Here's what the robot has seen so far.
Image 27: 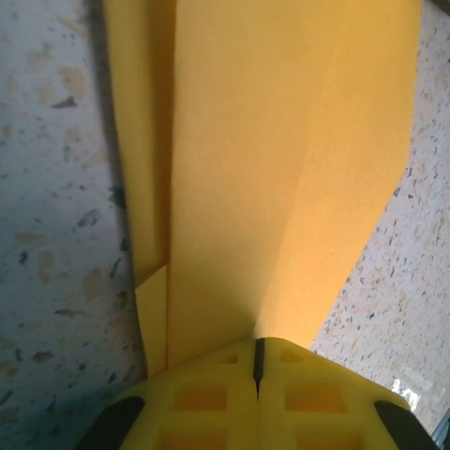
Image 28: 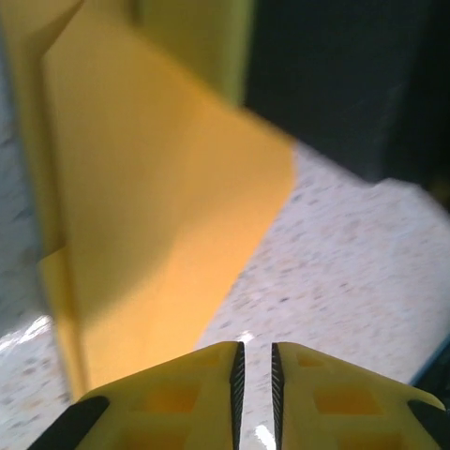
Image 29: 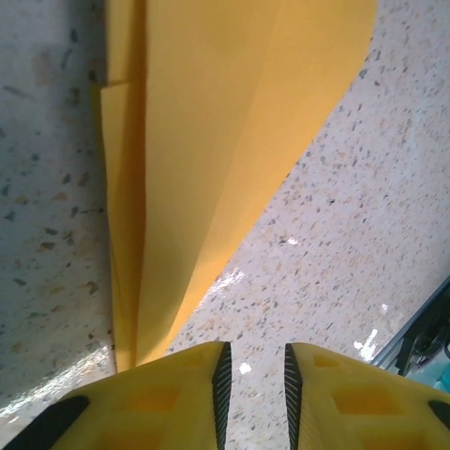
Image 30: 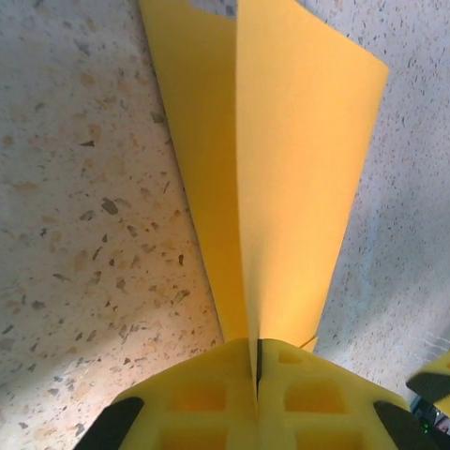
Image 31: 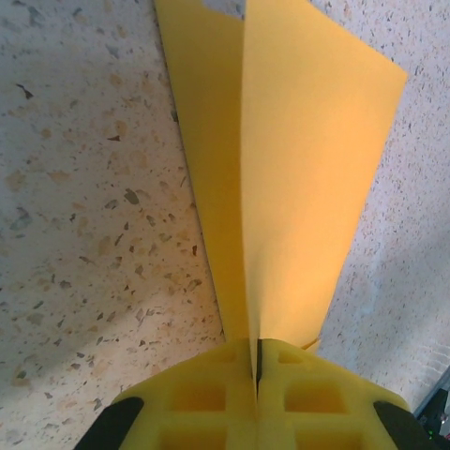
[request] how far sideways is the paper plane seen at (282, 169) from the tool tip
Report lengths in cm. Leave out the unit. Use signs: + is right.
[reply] 0.9
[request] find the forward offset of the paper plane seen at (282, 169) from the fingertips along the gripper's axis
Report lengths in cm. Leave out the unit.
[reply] 6.6
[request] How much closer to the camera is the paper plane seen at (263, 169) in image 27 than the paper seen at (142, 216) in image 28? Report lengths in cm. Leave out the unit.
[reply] 3.2
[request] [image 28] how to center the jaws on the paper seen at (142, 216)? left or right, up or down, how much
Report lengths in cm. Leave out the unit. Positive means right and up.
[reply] [-3.5, 2.5]
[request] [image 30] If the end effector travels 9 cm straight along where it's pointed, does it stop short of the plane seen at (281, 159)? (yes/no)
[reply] no
